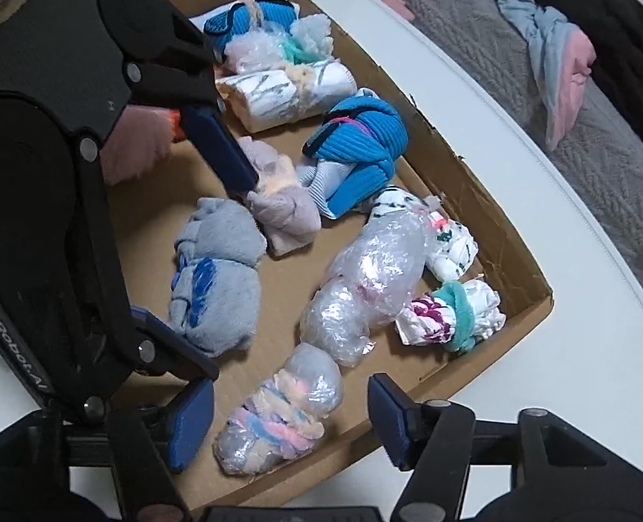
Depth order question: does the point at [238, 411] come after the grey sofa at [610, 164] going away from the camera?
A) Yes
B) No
B) No
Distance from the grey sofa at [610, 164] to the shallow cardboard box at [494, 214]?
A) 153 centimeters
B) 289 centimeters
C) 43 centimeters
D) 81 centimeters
D) 81 centimeters
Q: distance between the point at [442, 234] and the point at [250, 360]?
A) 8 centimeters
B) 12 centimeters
B) 12 centimeters
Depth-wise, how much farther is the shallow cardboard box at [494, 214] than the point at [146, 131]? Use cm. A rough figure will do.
4 centimeters.
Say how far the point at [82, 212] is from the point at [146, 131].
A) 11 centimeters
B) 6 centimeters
A) 11 centimeters
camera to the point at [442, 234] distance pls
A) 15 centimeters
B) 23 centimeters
B) 23 centimeters
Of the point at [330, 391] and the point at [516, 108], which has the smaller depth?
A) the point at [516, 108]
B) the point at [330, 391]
B) the point at [330, 391]
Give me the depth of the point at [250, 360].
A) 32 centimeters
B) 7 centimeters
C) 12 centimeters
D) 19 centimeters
D) 19 centimeters
